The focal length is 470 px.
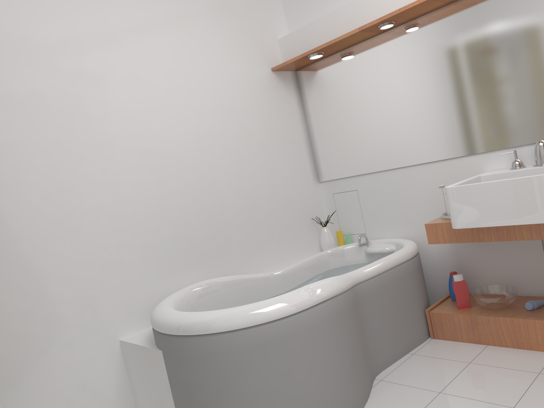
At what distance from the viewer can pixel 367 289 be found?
2.55 m

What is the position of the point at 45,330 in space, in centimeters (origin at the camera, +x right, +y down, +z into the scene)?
(-109, 61, 227)

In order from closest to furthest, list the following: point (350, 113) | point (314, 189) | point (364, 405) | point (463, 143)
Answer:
point (364, 405), point (463, 143), point (350, 113), point (314, 189)

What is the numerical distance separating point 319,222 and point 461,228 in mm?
1417

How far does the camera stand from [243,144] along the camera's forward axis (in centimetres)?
323

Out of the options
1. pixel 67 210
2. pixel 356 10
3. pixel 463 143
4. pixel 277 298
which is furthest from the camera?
pixel 356 10

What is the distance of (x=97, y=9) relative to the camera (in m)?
2.62

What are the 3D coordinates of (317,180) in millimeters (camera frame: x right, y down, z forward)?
(358, -182, 3708)

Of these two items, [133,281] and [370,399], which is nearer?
[370,399]

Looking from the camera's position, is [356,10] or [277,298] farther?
[356,10]

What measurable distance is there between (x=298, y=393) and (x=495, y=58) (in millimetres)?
2068

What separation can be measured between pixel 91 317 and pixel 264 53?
2.16 meters

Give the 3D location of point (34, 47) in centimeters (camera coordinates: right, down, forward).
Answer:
(-120, -79, 237)

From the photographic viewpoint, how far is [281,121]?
11.5 ft

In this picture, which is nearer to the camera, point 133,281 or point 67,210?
point 67,210

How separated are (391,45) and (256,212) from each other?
1.41 m

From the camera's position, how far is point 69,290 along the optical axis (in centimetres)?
237

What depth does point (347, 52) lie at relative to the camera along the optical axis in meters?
3.30

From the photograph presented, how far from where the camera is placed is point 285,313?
1977mm

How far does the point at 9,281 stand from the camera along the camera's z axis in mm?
2190

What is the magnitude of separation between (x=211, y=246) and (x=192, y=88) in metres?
1.01

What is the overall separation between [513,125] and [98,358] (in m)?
2.57

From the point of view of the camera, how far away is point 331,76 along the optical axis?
3.44m
